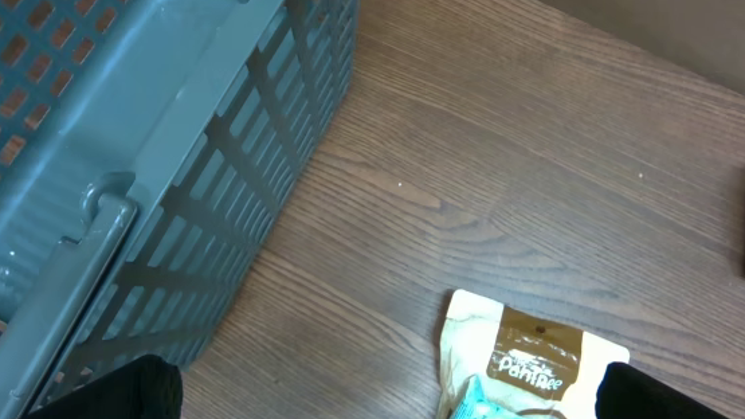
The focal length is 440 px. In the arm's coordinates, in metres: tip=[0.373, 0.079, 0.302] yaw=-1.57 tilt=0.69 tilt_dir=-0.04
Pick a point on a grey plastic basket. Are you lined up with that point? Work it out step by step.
Grey plastic basket: at (148, 97)
Where the gripper would land if lowered straight down: (371, 343)
Gap right in the image ≈ -0.224 m
Gap up in the image ≈ 0.232 m
Image right, in the arm's axes = (cos(yaw), sin(yaw)) = (cos(-1.57), sin(-1.57)) = (0.001, -1.000)
Image up, in the arm's axes = (-sin(yaw), cos(yaw)) = (1.000, 0.001)
Move = gap right · image right + gap up · image up = -0.224 · (0.001, -1.000) + 0.232 · (1.000, 0.001) = (0.232, 0.224) m
New position = tip + move = (0.373, 0.079) + (0.232, 0.224) = (0.605, 0.303) m
Distance to move = √(0.232² + 0.224²) = 0.322 m
Lined up (within 0.02 m)? 0.322 ≥ 0.02, so no
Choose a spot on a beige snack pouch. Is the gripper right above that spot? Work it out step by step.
Beige snack pouch: at (536, 360)
Where the gripper would land if lowered straight down: (371, 343)
Gap right in the image ≈ 0.135 m
Gap up in the image ≈ -0.012 m
Image right, in the arm's axes = (cos(yaw), sin(yaw)) = (cos(-1.57), sin(-1.57)) = (0.001, -1.000)
Image up, in the arm's axes = (-sin(yaw), cos(yaw)) = (1.000, 0.001)
Move = gap right · image right + gap up · image up = 0.135 · (0.001, -1.000) + (-0.012) · (1.000, 0.001) = (-0.012, -0.135) m
New position = tip + move = (0.373, 0.079) + (-0.012, -0.135) = (0.361, -0.056) m
Distance to move = √((-0.012)² + (-0.135)²) = 0.136 m
Lined up (within 0.02 m)? 0.136 ≥ 0.02, so no
